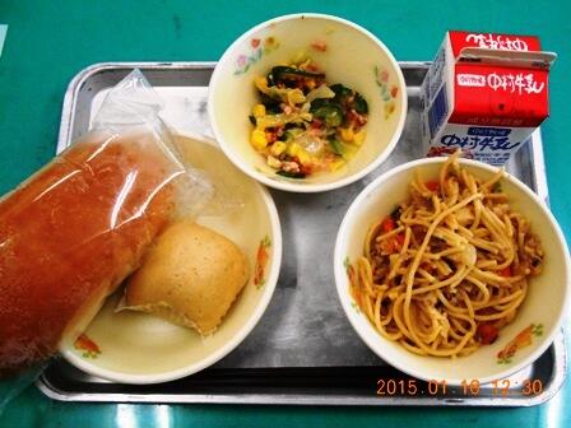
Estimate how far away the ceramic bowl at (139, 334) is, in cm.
44.0
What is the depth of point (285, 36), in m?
0.436
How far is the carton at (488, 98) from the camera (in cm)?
44.9
